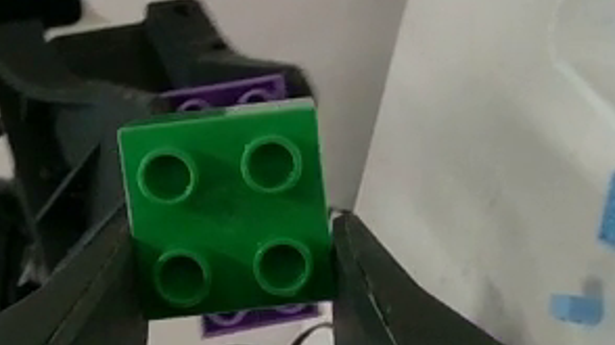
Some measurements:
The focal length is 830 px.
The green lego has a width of 0.031 m.
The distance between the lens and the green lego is 0.130 m.
